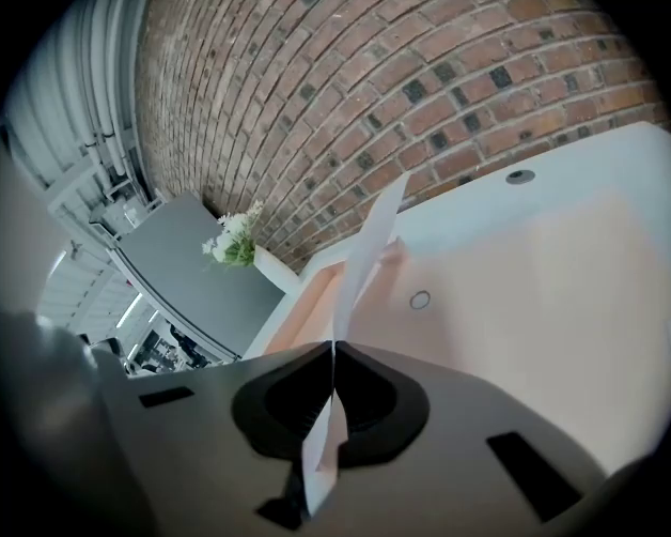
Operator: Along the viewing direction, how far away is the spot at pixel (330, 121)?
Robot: 32.1 cm
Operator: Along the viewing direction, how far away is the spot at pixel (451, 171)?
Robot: 29.5 cm
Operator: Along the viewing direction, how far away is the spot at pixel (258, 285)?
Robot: 88.6 cm
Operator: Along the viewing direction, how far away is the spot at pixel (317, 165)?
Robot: 42.8 cm
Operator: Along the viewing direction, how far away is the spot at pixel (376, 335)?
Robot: 20.5 cm
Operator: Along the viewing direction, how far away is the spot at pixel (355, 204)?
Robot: 48.1 cm
